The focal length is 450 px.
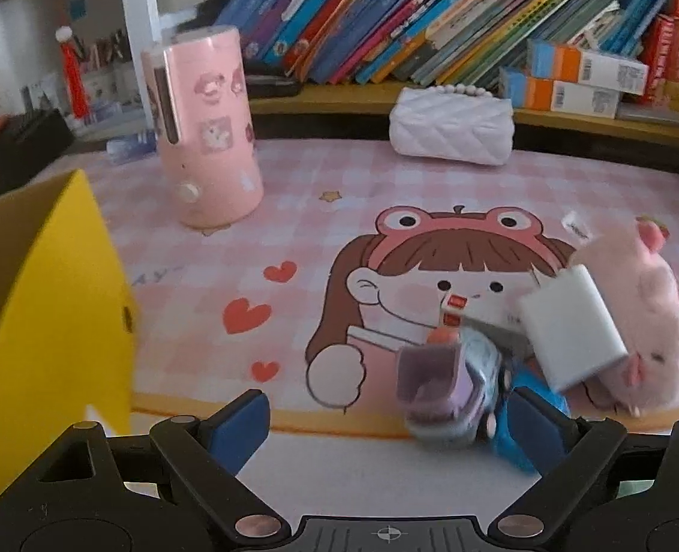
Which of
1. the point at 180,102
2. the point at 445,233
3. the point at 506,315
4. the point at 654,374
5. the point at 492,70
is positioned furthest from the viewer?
the point at 492,70

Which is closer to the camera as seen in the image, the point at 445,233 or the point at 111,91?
the point at 445,233

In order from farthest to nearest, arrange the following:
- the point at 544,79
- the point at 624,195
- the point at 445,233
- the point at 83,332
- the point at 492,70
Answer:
1. the point at 492,70
2. the point at 544,79
3. the point at 624,195
4. the point at 445,233
5. the point at 83,332

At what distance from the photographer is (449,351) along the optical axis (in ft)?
0.622

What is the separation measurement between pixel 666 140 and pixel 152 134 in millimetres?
644

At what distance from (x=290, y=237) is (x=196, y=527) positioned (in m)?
0.309

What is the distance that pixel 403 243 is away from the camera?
1.127 ft

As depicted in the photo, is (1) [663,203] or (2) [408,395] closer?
(2) [408,395]

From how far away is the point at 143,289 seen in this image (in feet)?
1.066

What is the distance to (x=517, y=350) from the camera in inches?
8.49

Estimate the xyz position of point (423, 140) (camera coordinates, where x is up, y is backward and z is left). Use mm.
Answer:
(134, -422, -80)

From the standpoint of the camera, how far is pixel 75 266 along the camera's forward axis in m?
0.207

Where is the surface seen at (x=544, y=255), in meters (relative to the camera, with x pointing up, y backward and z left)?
(0.016, -0.320, -0.157)

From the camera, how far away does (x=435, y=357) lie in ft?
0.635

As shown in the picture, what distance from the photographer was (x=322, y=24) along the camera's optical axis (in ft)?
1.651

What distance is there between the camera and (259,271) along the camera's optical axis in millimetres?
330

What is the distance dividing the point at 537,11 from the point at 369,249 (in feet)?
1.259

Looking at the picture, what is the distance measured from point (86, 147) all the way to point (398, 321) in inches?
23.28

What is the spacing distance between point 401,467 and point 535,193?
0.298 m

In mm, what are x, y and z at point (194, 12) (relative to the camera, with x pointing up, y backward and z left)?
(360, -520, 210)

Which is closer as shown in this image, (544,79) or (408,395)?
(408,395)

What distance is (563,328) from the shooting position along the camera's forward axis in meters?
0.196
